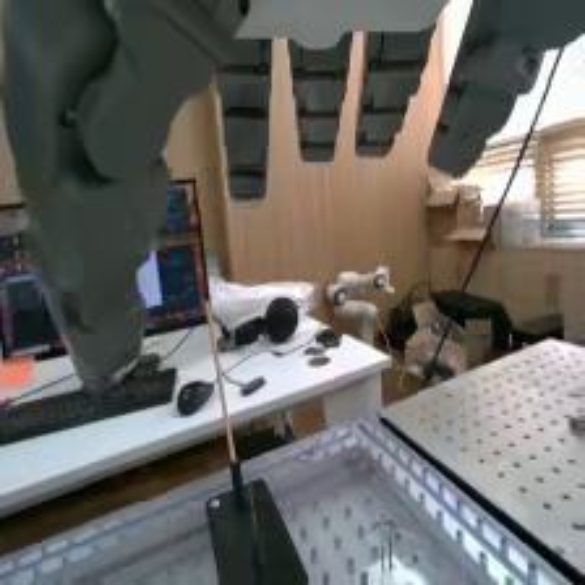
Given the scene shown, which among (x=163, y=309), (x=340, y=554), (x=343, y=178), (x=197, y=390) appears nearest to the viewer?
(x=340, y=554)

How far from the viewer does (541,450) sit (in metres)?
0.398

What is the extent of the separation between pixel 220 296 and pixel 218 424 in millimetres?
432

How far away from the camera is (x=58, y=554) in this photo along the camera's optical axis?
36.0 centimetres

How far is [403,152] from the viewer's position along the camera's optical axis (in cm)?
308.2

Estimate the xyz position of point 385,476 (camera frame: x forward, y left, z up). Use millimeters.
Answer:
(398, -99, -156)

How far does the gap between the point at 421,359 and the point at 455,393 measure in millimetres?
1803

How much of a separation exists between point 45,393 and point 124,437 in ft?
1.397

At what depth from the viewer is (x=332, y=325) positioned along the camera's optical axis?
2849mm

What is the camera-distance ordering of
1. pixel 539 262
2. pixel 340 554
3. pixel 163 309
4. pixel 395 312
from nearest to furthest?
1. pixel 340 554
2. pixel 163 309
3. pixel 539 262
4. pixel 395 312

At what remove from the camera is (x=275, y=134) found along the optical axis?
2.578 metres

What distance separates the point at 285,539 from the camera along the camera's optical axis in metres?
0.330

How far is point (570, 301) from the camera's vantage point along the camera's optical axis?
224.3 centimetres

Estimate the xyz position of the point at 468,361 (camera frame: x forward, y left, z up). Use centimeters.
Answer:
(236.6, -114.5, -35.3)

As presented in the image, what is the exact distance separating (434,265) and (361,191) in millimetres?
883

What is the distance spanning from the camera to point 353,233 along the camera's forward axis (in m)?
2.913

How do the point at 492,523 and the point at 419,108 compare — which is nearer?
the point at 492,523

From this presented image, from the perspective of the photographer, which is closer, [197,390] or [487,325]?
[197,390]

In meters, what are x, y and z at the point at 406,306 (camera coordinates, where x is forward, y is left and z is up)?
(3.172, -0.973, -0.105)

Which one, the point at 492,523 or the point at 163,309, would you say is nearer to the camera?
the point at 492,523

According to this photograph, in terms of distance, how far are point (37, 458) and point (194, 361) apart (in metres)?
0.411

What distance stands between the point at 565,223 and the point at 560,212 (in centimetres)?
6.8

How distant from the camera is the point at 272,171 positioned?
8.484ft
